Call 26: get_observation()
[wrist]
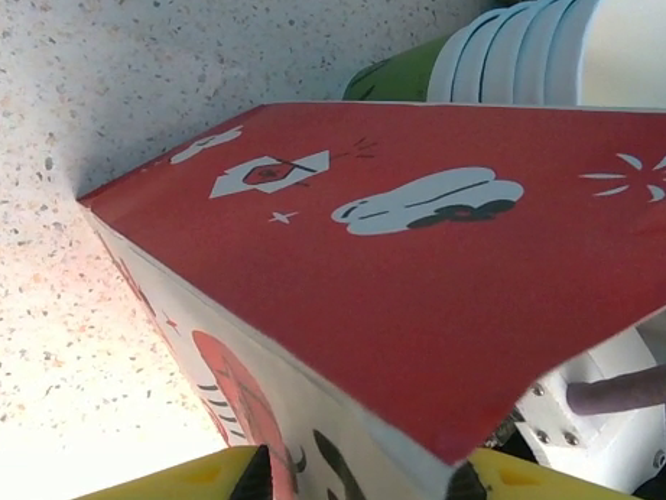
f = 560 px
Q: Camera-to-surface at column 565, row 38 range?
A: roughly 7.6 in
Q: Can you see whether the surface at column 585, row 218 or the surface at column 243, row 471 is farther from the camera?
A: the surface at column 585, row 218
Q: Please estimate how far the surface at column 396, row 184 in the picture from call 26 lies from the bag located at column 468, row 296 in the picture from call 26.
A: roughly 2.3 in
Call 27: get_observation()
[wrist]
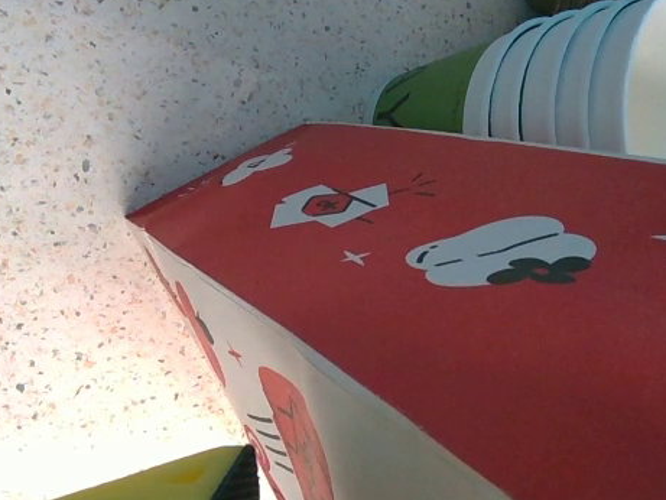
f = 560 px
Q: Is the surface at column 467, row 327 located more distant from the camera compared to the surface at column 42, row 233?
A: no
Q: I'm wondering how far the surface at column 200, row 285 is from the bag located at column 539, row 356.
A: roughly 4.4 in
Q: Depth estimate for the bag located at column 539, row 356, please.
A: roughly 3.1 in
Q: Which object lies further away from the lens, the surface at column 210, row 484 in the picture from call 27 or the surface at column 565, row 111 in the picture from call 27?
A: the surface at column 565, row 111 in the picture from call 27
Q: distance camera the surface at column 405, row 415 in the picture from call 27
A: roughly 3.0 in
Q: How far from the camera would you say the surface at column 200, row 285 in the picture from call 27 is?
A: roughly 6.6 in
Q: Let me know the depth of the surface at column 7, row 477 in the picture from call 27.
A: roughly 10.2 in
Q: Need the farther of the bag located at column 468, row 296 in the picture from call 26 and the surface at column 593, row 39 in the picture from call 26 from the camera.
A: the surface at column 593, row 39 in the picture from call 26
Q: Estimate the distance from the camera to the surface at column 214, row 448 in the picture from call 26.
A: roughly 12.7 in
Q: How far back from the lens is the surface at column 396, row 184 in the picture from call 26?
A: roughly 5.7 in
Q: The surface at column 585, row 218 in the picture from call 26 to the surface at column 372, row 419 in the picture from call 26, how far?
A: roughly 2.2 in
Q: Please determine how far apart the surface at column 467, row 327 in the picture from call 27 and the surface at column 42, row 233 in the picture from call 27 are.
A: roughly 8.8 in
